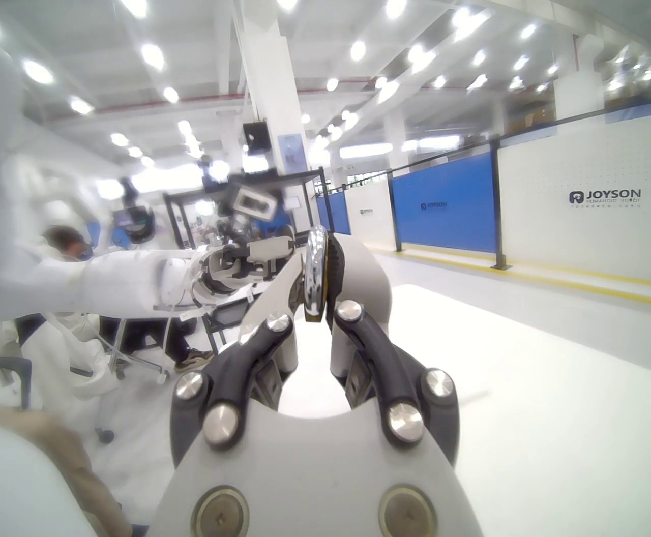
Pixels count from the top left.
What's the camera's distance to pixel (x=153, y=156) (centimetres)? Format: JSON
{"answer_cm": 464.2}
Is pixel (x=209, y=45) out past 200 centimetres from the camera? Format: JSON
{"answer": true}
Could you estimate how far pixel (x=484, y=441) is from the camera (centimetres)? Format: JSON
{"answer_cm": 27.0}
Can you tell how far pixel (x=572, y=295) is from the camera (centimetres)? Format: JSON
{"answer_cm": 149.2}
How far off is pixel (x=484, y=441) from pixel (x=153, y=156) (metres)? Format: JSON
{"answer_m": 6.000}
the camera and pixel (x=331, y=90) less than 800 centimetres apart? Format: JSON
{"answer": true}
